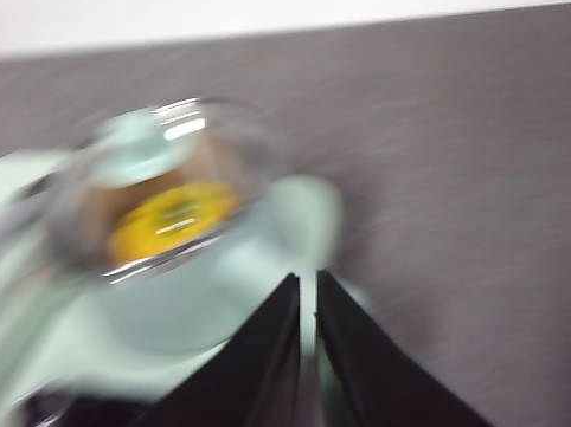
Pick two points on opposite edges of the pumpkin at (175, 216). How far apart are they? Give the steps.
Physical span ~ 9.3 cm
Endpoints: (111, 243), (232, 194)
Apparent span = sqrt((232 - 111)**2 + (243 - 194)**2) = 131 px
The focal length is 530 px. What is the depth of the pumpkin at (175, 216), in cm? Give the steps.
Depth = focal length * physical span / apparent span = 530 * 9.3 / 131 = 37.6 cm
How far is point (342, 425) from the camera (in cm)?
8.8
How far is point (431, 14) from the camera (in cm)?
72.2
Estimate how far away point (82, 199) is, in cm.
37.5
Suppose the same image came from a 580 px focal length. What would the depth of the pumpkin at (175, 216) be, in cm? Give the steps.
Depth = focal length * physical span / apparent span = 580 * 9.3 / 131 = 41.2 cm
